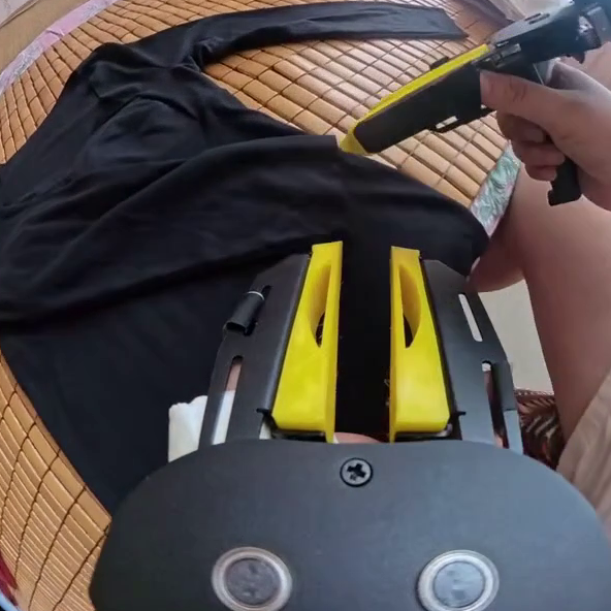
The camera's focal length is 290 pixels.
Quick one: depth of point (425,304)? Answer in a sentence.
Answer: In this image, the depth of point (425,304) is roughly 8.7 centimeters.
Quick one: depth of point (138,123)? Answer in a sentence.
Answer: In this image, the depth of point (138,123) is roughly 26.3 centimeters.
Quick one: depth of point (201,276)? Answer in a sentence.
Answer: In this image, the depth of point (201,276) is roughly 22.6 centimeters.
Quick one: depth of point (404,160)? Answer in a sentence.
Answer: In this image, the depth of point (404,160) is roughly 26.8 centimeters.
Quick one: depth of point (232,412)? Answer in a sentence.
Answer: In this image, the depth of point (232,412) is roughly 7.1 centimeters.
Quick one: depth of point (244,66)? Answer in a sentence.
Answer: In this image, the depth of point (244,66) is roughly 30.0 centimeters.
